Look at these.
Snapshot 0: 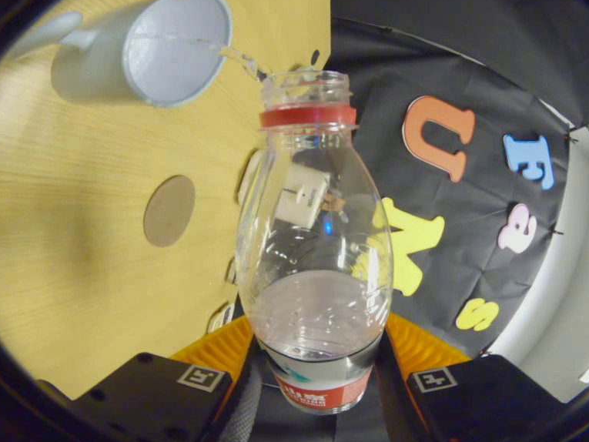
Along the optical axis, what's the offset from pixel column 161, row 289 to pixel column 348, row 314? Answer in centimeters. Depth difference is -30.5 cm.
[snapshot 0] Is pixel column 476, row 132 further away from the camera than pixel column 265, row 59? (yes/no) Yes
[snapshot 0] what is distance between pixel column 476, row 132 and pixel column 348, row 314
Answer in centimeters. 106.3 cm or so.
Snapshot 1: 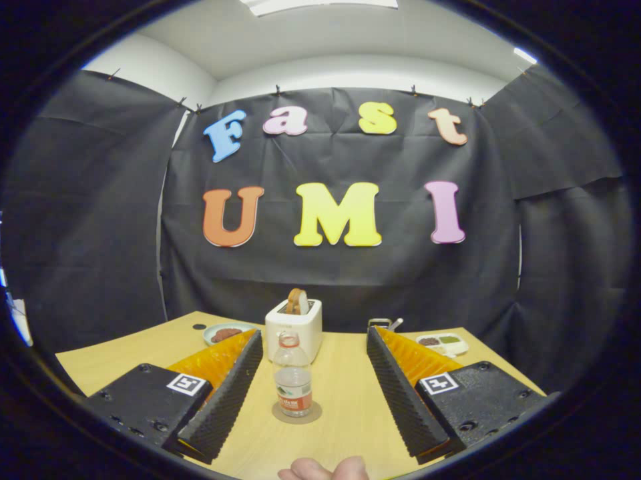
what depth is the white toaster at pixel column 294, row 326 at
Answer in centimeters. 44.7 cm, roughly.
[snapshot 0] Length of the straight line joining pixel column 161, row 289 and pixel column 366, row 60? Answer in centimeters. The distance is about 102.1 cm.
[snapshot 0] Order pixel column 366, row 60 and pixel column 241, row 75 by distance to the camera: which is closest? Pixel column 241, row 75 sits closer.
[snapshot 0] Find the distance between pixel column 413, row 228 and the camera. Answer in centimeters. 80.7 cm from the camera.
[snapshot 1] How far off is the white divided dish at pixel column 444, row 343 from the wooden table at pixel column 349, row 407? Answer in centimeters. I'd say 37.1 cm.
